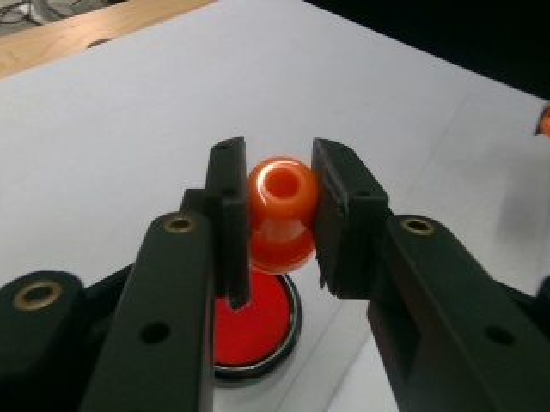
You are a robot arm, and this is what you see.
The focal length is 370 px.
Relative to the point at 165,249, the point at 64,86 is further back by 214 mm.
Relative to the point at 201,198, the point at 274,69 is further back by 273 mm.
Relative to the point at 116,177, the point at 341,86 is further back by 134 mm.
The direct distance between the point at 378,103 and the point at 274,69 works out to 104 mm.
